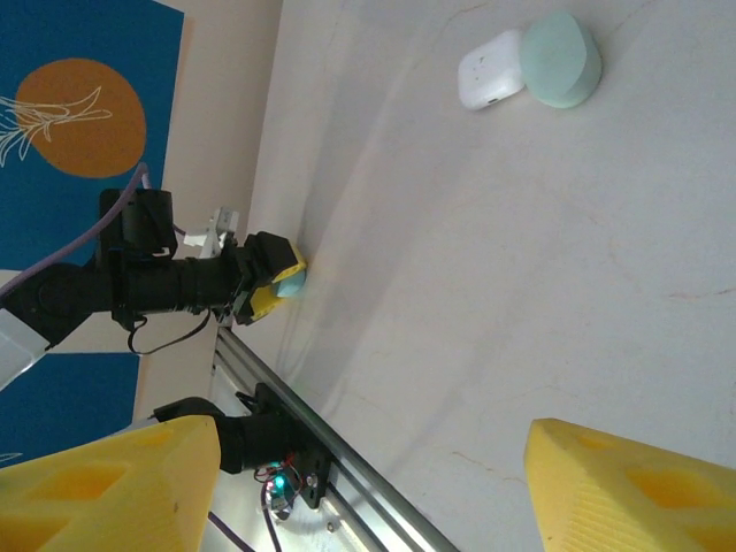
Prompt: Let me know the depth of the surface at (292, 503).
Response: ~0.542 m

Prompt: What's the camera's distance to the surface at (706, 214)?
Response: ~0.223 m

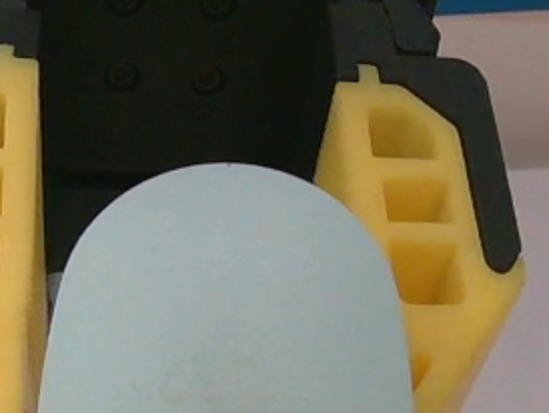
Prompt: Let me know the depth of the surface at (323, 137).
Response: ~0.131 m

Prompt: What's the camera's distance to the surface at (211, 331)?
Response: ~0.085 m

